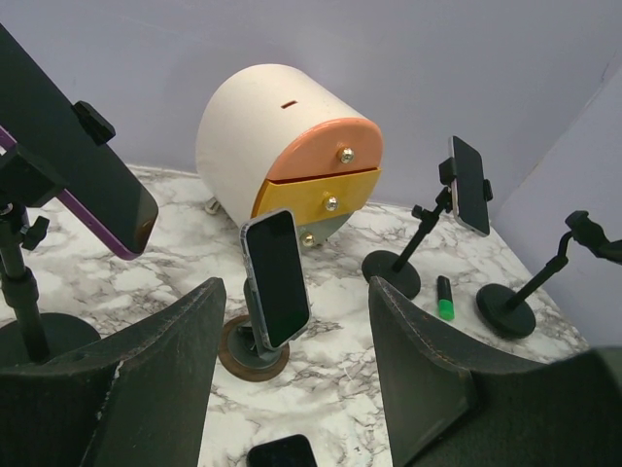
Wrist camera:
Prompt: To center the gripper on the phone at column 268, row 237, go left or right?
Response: Left!

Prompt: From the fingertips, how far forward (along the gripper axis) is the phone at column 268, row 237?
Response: 0.177 metres or so.

